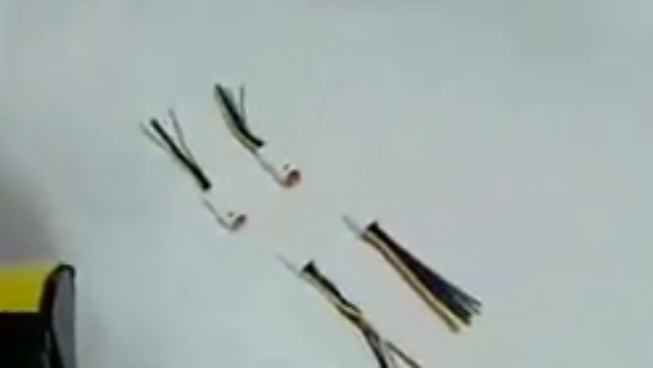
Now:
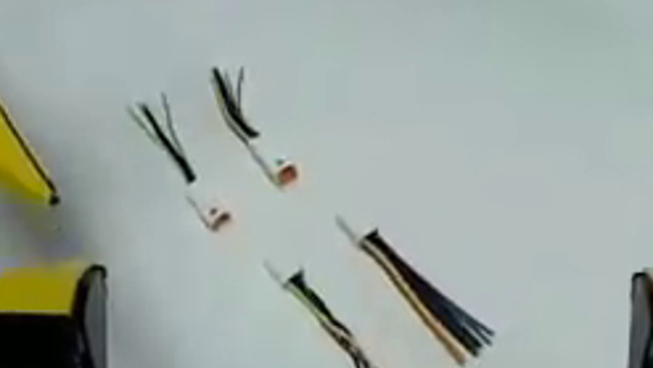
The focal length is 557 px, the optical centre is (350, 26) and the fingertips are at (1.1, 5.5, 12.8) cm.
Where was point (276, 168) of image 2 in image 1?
[283, 172]
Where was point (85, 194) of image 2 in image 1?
[104, 204]
